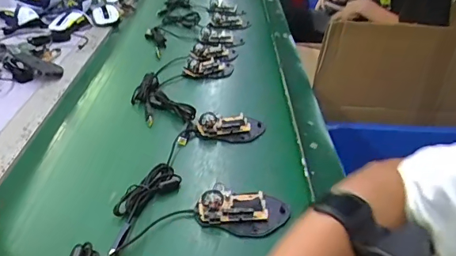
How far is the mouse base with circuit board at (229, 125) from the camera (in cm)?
69.4
